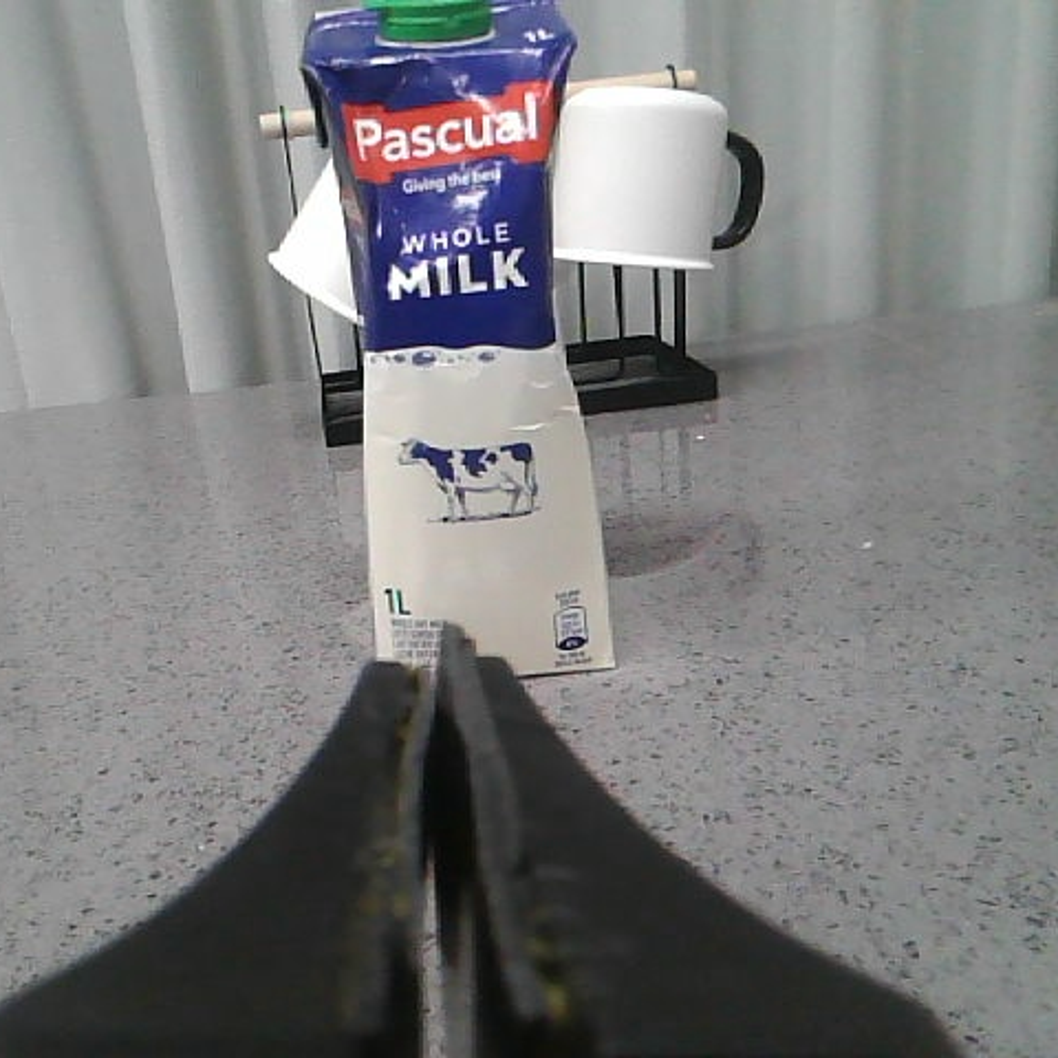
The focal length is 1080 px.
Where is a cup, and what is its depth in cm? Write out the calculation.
Pixel: (642, 153)
Endpoints: (652, 265), (664, 89)
Size in the image = √((664 − 652)² + (265 − 89)²) = 176 px
Physical size ≈ 8.5 cm
Depth = focal length × physical size / size in the image = 1080 × 8.5 / 176 = 52.2 cm
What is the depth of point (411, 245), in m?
0.286
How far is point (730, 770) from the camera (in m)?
0.287
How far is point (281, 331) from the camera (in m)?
0.791
